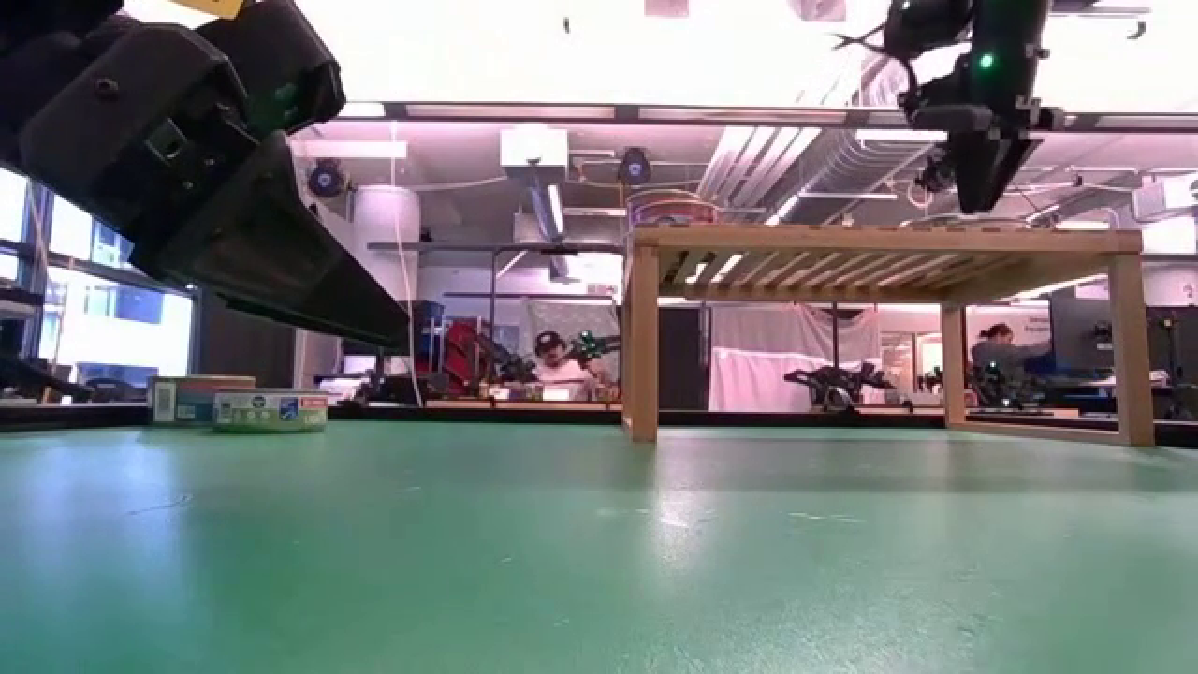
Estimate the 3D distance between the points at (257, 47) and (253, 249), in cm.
8.0
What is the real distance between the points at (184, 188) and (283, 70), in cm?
6.9
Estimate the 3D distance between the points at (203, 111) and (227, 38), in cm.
3.2
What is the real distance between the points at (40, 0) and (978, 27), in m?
0.651
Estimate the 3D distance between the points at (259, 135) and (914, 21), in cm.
59.3
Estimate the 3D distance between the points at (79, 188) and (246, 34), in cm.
11.1
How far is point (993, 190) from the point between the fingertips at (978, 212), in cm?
2.5
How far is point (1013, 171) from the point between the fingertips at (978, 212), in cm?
4.6
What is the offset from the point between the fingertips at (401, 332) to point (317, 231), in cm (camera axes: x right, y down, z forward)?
-1.8, -3.6, -3.8
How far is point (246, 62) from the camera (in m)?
0.229
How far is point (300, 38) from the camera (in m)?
0.236
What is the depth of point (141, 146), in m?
0.156
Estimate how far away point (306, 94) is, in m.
0.257
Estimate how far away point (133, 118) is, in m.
0.155
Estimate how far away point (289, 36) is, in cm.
23.4
